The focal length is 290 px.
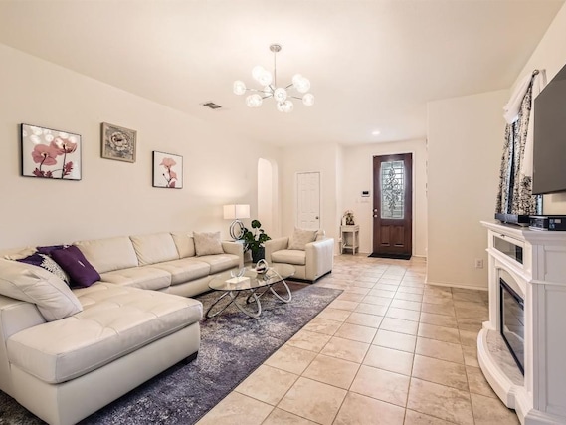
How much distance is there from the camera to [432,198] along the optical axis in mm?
4099

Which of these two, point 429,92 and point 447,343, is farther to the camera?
point 429,92

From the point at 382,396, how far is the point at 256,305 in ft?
6.01

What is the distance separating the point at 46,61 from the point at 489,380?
15.2 ft

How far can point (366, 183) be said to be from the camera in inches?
273

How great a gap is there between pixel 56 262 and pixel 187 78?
2275 mm

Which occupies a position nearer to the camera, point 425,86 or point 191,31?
point 191,31

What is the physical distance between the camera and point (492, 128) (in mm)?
3707

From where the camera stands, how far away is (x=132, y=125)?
3.81 m

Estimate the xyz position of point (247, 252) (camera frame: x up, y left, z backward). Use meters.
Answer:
(-0.77, 0.69, -5.61)

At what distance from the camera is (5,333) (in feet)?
5.37

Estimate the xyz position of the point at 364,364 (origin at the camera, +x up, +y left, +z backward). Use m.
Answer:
(-1.10, -0.59, -2.08)

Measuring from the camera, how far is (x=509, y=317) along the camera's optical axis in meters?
2.04

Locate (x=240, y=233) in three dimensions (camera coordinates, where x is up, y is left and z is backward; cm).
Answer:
(-40, 83, -562)

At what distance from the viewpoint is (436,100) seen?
3961 millimetres

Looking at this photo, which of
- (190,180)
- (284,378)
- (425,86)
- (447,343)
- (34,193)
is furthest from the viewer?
(190,180)

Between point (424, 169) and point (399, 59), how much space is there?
3.99 meters

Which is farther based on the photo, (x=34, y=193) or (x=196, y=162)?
(x=196, y=162)

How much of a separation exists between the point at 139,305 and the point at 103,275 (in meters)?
1.17

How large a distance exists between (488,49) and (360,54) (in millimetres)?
1194

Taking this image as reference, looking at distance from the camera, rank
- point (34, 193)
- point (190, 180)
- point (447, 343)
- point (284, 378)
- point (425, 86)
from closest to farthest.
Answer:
point (284, 378), point (447, 343), point (34, 193), point (425, 86), point (190, 180)

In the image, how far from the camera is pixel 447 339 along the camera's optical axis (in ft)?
7.99

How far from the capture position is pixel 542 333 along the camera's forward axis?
1410 mm
